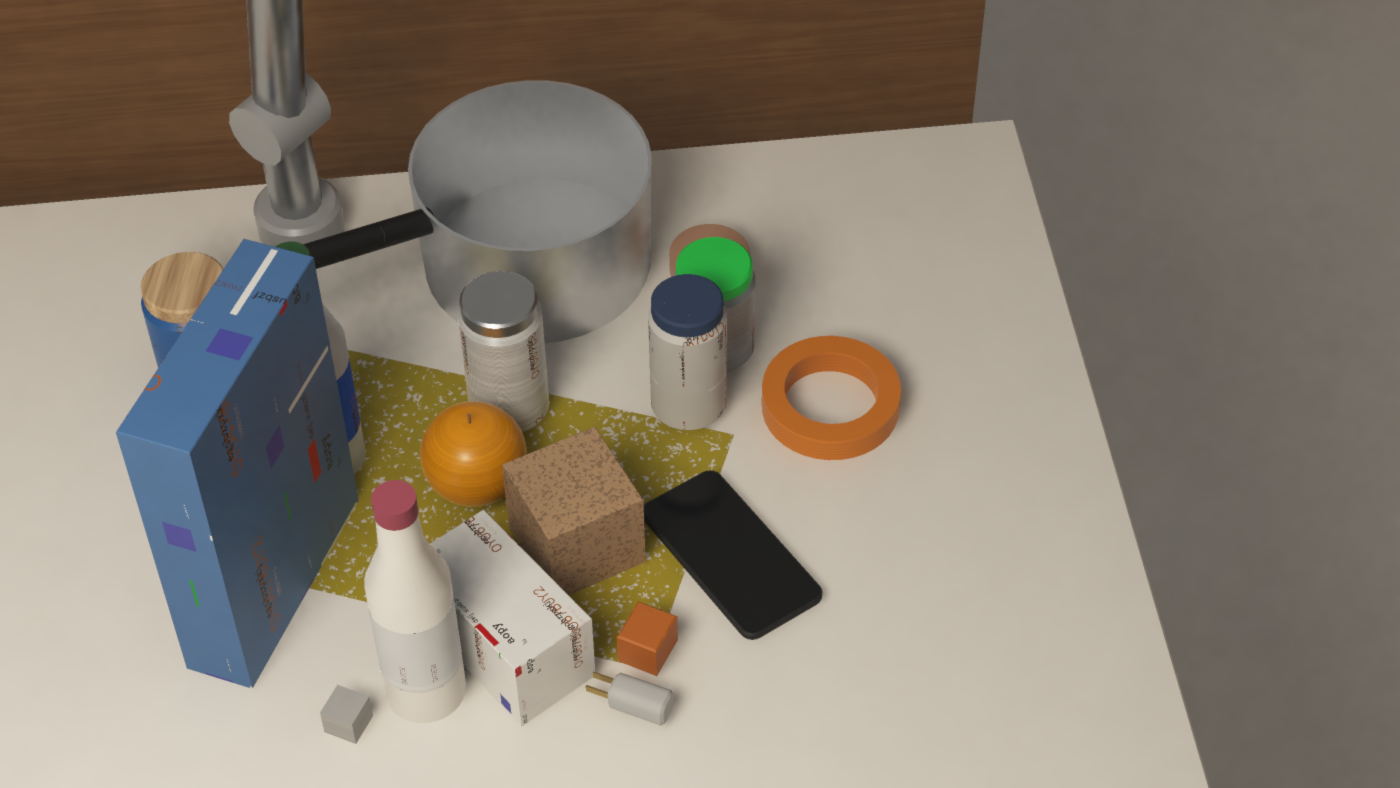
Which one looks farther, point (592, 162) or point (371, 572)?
point (592, 162)

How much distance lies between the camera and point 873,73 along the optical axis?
2.357m

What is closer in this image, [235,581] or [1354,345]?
[235,581]

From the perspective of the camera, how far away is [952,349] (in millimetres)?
1996

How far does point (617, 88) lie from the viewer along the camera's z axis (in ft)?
7.652

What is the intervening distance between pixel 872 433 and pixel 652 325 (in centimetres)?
19.8

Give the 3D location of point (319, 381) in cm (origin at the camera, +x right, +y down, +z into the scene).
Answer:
(-27.7, -0.9, 175.3)

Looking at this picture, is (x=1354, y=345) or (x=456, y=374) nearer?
(x=456, y=374)

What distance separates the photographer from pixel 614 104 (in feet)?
6.632

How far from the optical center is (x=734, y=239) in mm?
2052

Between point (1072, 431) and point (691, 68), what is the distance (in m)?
0.602

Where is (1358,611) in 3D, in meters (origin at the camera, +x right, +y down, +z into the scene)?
(0.801, 0.265, 2.929)

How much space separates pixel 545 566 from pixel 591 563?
3.5 cm

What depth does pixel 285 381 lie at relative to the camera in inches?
66.62

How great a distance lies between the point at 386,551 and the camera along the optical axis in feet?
5.349

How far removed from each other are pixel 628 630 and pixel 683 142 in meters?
0.756

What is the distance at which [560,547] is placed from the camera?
1.786m
